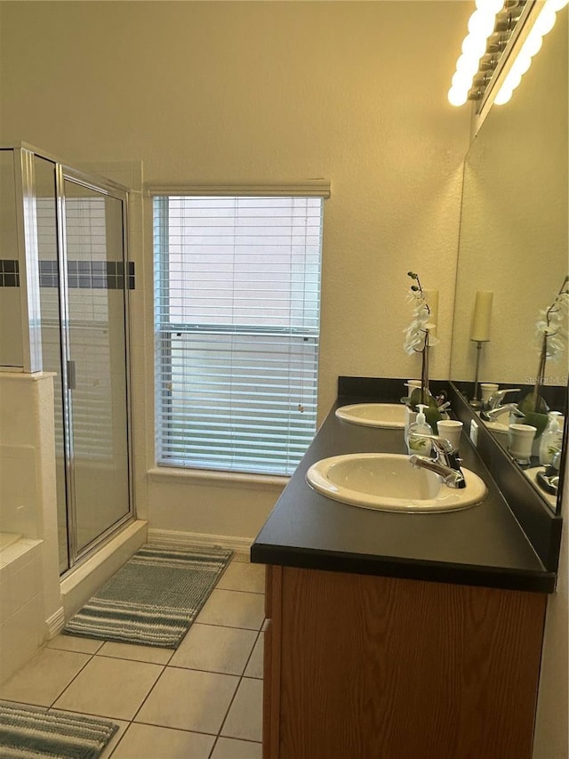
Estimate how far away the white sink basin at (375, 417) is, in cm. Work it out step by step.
Opposite edges: (335, 413), (407, 417)
Real size ~ 32.3 cm
Apparent size = sqrt((407 - 335)**2 + (417 - 413)**2) = 72 px
Focal length ~ 560 px
Distance from the camera = focal length * real size / apparent size = 560 * 32.3 / 72 = 251.2 cm
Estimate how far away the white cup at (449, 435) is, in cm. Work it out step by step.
Opposite edges: (454, 420), (454, 451)
Real size ~ 9.9 cm
Apparent size = 451 - 420 = 31 px
Distance from the camera = focal length * real size / apparent size = 560 * 9.9 / 31 = 178.8 cm
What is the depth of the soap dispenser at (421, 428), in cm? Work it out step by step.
Opposite edges: (420, 404), (419, 455)
Real size ~ 15.4 cm
Apparent size = sqrt((420 - 419)**2 + (455 - 404)**2) = 51 px
Distance from the camera = focal length * real size / apparent size = 560 * 15.4 / 51 = 169.1 cm
